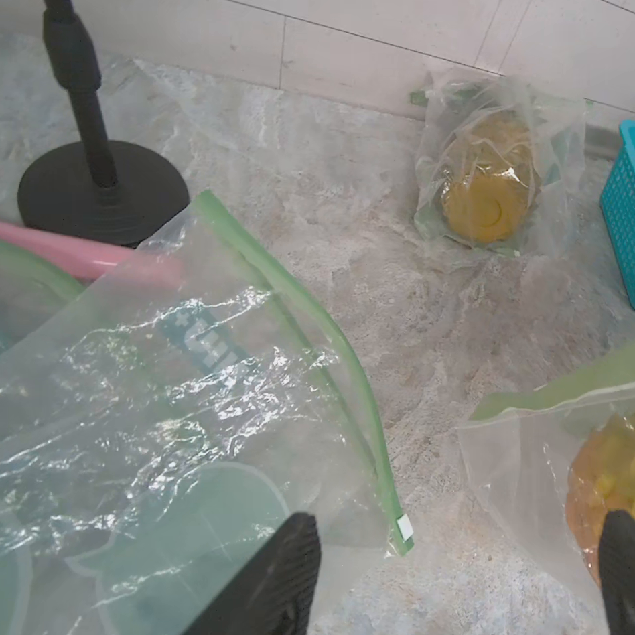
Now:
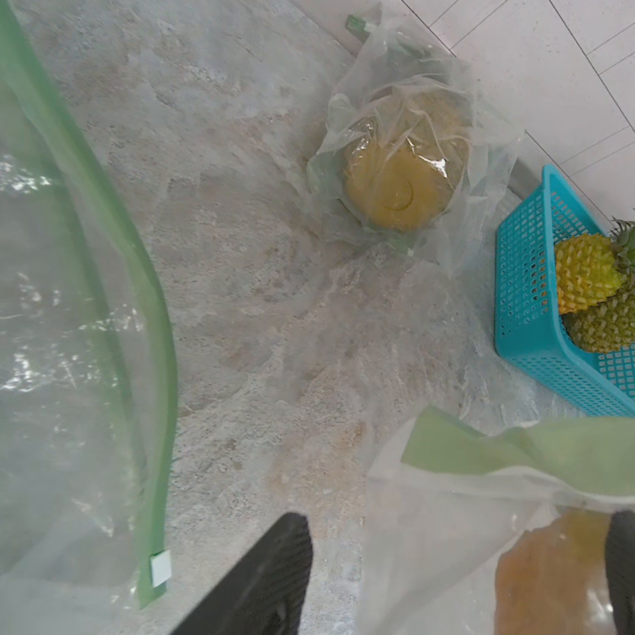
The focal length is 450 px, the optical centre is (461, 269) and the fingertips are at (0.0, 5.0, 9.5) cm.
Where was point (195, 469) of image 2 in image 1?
[408, 462]
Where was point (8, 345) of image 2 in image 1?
[277, 391]
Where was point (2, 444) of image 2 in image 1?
[292, 456]
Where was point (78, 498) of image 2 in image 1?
[342, 487]
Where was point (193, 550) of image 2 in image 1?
[424, 518]
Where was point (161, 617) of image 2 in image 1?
[418, 566]
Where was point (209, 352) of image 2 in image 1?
[392, 380]
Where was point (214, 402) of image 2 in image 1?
[406, 413]
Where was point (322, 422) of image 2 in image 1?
[490, 410]
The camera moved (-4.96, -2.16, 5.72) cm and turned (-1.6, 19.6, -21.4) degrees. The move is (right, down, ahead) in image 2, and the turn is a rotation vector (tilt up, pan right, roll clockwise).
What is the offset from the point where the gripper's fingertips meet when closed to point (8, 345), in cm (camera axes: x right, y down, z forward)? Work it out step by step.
In image 1: (277, 391)
Lens distortion: small, but non-square pixels can throw off triangulation
Estimated depth ≈ 21.6 cm
Right of the camera ≈ -21.8 cm
Down from the camera ≈ 3.4 cm
Offset = (right, down, depth) − fingertips = (-21.8, 3.4, 21.6) − (0.0, 5.0, 9.5) = (-21.8, -1.6, 12.1) cm
Would the fingertips close on that exact spot? no
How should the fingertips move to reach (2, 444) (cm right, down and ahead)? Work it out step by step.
In image 1: (292, 456)
Lens distortion: small, but non-square pixels can throw off triangulation
Estimated depth ≈ 20.4 cm
Right of the camera ≈ -20.9 cm
Down from the camera ≈ 7.4 cm
Offset = (right, down, depth) − fingertips = (-20.9, 7.4, 20.4) − (0.0, 5.0, 9.5) = (-20.9, 2.4, 10.9) cm
Would the fingertips close on that exact spot? no
